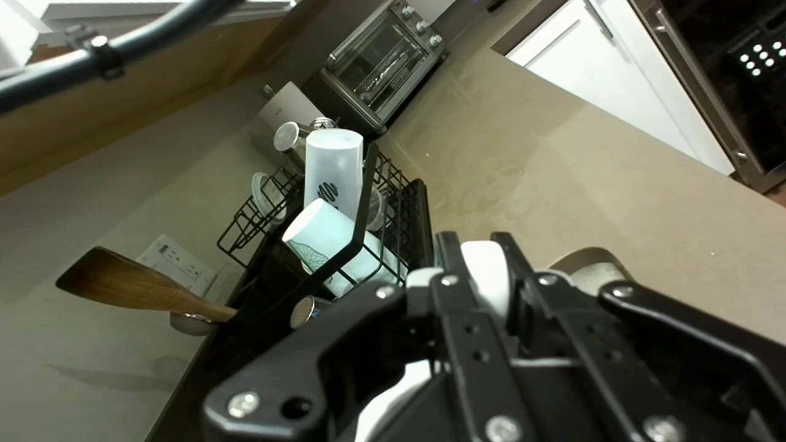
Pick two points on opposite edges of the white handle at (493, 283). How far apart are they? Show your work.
Actual span ≈ 2.8 cm
Edge pixels: (478, 240), (506, 317)
Span in the image = sqrt((506 - 478)^2 + (317 - 240)^2) = 82 px
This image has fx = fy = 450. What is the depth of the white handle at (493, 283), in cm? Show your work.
Distance = focal length * actual span / span in the image = 450 * 2.8 / 82 = 15.4 cm
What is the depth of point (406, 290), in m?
0.126
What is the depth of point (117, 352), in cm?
58.2
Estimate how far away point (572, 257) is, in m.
0.387
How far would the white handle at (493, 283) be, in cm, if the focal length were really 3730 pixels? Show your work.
Distance = focal length * actual span / span in the image = 3730 * 2.8 / 82 = 127.4 cm
